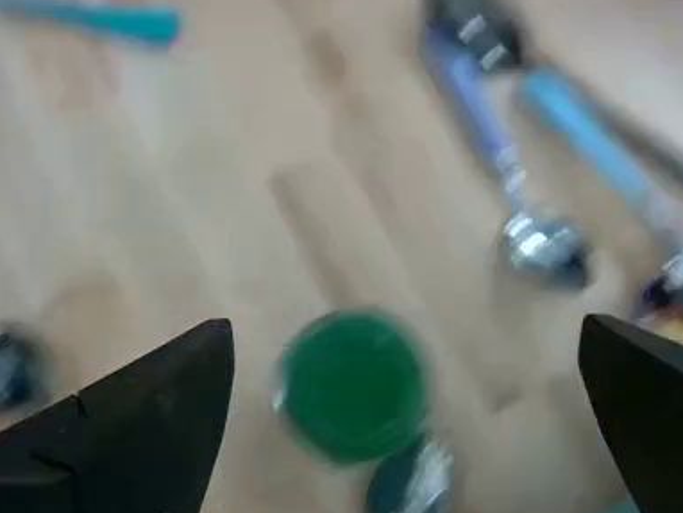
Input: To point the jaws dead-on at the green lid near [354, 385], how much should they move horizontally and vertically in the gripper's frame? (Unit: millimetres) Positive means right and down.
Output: (-14, 39)
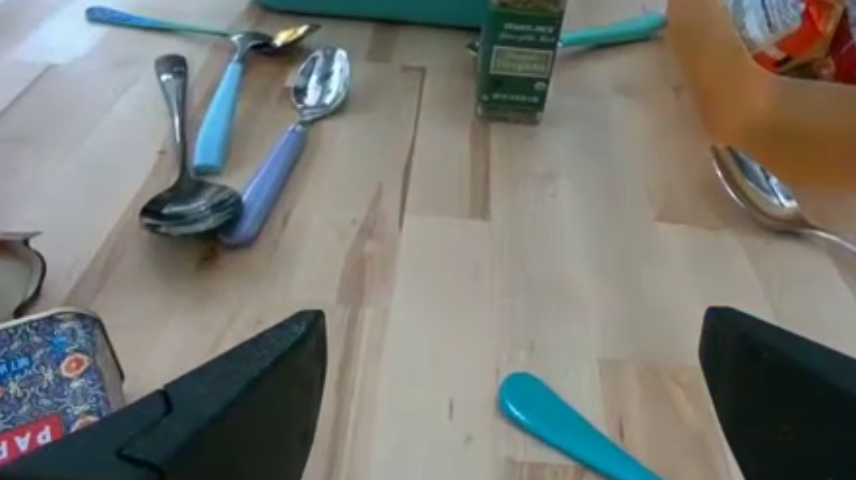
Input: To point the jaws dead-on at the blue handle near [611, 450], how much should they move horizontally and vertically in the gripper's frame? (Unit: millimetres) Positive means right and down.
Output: (44, 98)
